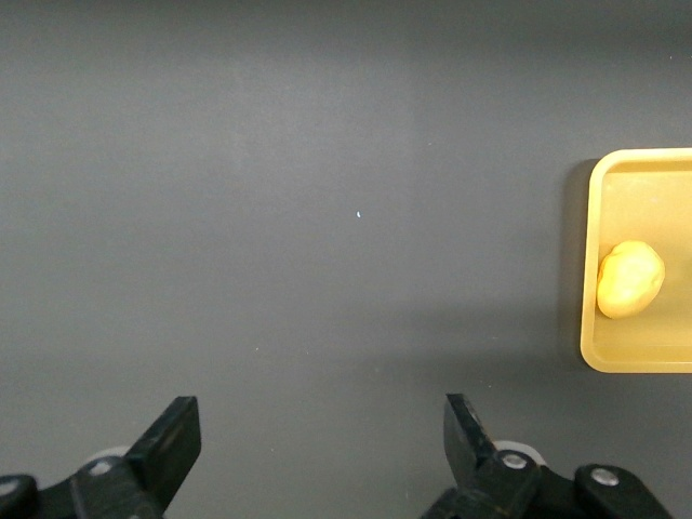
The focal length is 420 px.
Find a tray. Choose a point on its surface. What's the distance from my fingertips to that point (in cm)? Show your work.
Where the fingertips would meet: at (323, 422), depth: about 16.4 cm
Tray: at (637, 357), depth: about 50.1 cm
Forward = object depth - fingertip depth = 50.1 - 16.4 = 33.7 cm
Right of the fingertips: about 35.8 cm
Down from the fingertips: about 5.0 cm
Total distance = sqrt(forward^2 + right^2 + down^2) = sqrt(33.7^2 + 35.8^2 + 5.0^2) = 49.4 cm
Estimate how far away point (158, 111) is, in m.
0.515
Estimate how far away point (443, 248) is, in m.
0.518
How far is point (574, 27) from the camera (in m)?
0.477
